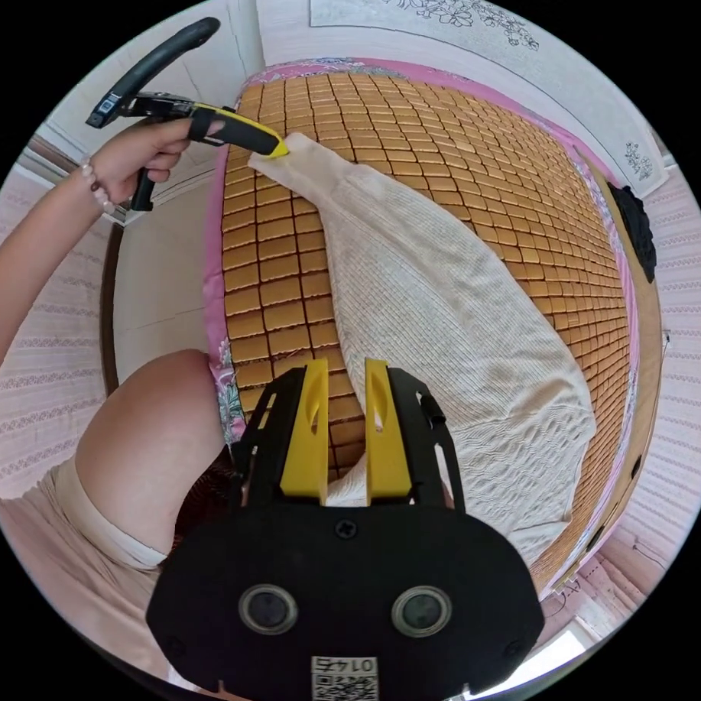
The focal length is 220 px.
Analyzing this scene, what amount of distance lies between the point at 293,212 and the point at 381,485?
27.7 cm

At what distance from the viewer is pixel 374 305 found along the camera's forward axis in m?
0.226

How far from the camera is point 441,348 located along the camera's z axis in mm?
232

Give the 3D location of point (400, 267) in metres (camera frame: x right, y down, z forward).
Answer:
(0.056, -0.093, 0.227)

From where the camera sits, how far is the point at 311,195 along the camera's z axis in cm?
22.3

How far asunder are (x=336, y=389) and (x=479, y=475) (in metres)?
0.233

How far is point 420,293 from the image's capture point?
22.9 cm

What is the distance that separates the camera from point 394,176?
0.232 meters

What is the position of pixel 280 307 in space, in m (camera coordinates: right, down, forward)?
(-0.074, -0.046, 0.222)

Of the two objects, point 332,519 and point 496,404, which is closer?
point 332,519

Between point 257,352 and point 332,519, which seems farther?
point 257,352

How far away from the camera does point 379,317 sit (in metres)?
0.226

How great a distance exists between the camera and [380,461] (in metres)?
0.066

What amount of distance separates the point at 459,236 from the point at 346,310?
173 millimetres

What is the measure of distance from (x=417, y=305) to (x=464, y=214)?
0.156 metres

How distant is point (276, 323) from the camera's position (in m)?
0.222

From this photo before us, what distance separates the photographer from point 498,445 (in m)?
0.238

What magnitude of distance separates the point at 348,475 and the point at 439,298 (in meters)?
0.222

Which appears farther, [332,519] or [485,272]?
[485,272]

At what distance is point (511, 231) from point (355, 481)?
0.404 meters

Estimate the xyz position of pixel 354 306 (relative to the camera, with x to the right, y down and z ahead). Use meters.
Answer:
(0.004, -0.047, 0.225)
